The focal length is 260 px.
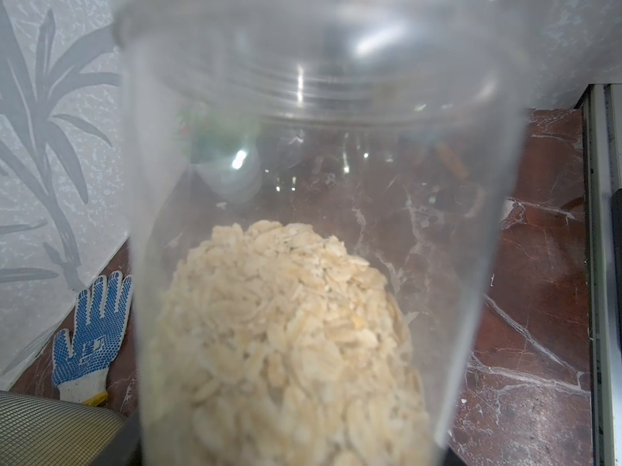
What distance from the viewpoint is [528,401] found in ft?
0.927

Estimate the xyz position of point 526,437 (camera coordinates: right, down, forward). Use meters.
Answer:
(0.200, 0.181, 0.269)

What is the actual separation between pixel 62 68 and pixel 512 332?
0.735 m

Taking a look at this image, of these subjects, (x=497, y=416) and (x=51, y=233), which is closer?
(x=497, y=416)

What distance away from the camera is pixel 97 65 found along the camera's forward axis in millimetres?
436

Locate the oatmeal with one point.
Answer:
[277, 343]

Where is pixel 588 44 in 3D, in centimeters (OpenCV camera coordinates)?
(42.1, -27.1, 44.6)

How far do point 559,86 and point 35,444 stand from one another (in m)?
0.838

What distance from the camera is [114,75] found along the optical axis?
1.525 feet

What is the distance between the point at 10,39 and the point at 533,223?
76.9 centimetres

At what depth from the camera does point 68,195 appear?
0.436m

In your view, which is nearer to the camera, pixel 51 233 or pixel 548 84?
pixel 51 233

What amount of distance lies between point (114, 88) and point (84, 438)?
1.745 ft

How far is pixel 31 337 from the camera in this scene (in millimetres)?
426

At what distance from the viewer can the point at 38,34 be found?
0.360m

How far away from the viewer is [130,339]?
393mm

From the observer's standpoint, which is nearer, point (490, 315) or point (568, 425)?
point (568, 425)

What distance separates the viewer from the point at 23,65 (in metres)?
0.352
